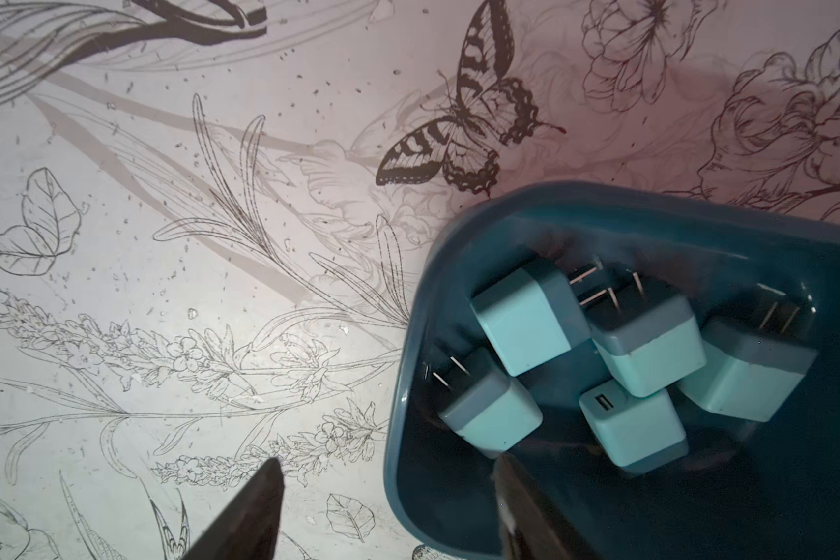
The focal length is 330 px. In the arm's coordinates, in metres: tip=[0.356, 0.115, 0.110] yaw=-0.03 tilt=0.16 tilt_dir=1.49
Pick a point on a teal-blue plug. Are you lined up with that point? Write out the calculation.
Teal-blue plug: pixel (756, 367)
Going straight down, the gripper lands at: (392, 400)
Gap right in the image: about 0.187 m
Gap up in the image: about -0.008 m (measured in the arm's xy plane; from this camera angle, the point appears above the landing spot)
Image right, in the arm's axes = (cos(yaw), sin(yaw)) = (cos(-0.03), sin(-0.03)) = (1.000, -0.030)
Image up, in the arm's axes = (-sin(yaw), cos(yaw)) = (0.030, 1.000)
Move = gap right * image right + gap up * image up = 0.187 * (1.000, -0.030) + (-0.008) * (0.030, 1.000) = (0.187, -0.014) m
Goal = tip + move = (0.356, 0.115) + (0.187, -0.014) = (0.543, 0.101) m
Length of the move = sqrt(0.187^2 + (-0.014)^2) = 0.188 m
Lined up (within 0.02 m)? 0.188 >= 0.02, so no
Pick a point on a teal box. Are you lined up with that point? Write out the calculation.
Teal box: pixel (530, 314)
Going straight down, the gripper lands at: (392, 400)
Gap right in the image: about 0.066 m
Gap up in the image: about 0.019 m
Image right, in the arm's axes = (cos(yaw), sin(yaw)) = (cos(-0.03), sin(-0.03)) = (1.000, -0.030)
Image up, in the arm's axes = (-sin(yaw), cos(yaw)) = (0.030, 1.000)
Move = gap right * image right + gap up * image up = 0.066 * (1.000, -0.030) + 0.019 * (0.030, 1.000) = (0.067, 0.017) m
Goal = tip + move = (0.356, 0.115) + (0.067, 0.017) = (0.423, 0.132) m
Length of the move = sqrt(0.067^2 + 0.017^2) = 0.069 m
Lined up (within 0.02 m)? 0.069 >= 0.02, so no
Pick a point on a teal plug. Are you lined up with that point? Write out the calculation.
Teal plug: pixel (638, 431)
Going straight down, the gripper lands at: (392, 400)
Gap right in the image: about 0.140 m
Gap up in the image: about -0.050 m
Image right, in the arm's axes = (cos(yaw), sin(yaw)) = (cos(-0.03), sin(-0.03)) = (1.000, -0.030)
Image up, in the arm's axes = (-sin(yaw), cos(yaw)) = (0.030, 1.000)
Move = gap right * image right + gap up * image up = 0.140 * (1.000, -0.030) + (-0.050) * (0.030, 1.000) = (0.139, -0.054) m
Goal = tip + move = (0.356, 0.115) + (0.139, -0.054) = (0.495, 0.061) m
Length of the move = sqrt(0.139^2 + (-0.054)^2) = 0.149 m
Lined up (within 0.02 m)? 0.149 >= 0.02, so no
